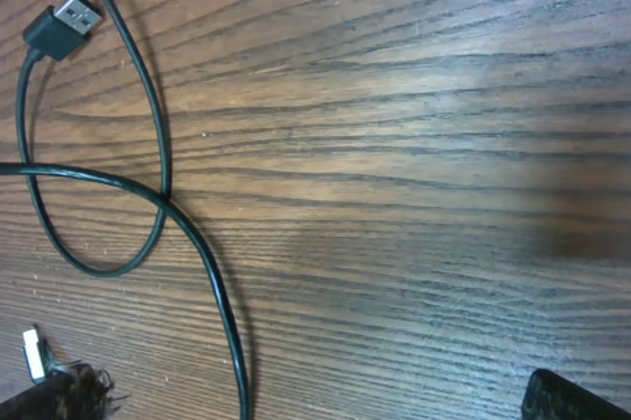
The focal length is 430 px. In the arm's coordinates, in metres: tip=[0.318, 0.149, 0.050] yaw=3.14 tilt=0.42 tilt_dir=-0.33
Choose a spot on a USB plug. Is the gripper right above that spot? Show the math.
USB plug: pixel (62, 29)
Spot straight below the gripper: (387, 288)
Error right in the picture ≈ -0.135 m
Error up in the picture ≈ 0.090 m
Picture right, in the arm's axes = (cos(yaw), sin(yaw)) = (cos(3.14), sin(3.14)) = (-1.000, 0.002)
Picture up, in the arm's axes = (-sin(yaw), cos(yaw)) = (-0.002, -1.000)
Move = error right × picture right + error up × picture up = -0.135 × (-1.000, 0.002) + 0.090 × (-0.002, -1.000) = (0.135, -0.090) m
Target = tip + move = (0.318, 0.149) + (0.135, -0.090) = (0.453, 0.059) m
Length of the move = √(0.135² + (-0.090)²) = 0.162 m
Lined up (within 0.02 m)? 0.162 ≥ 0.02, so no
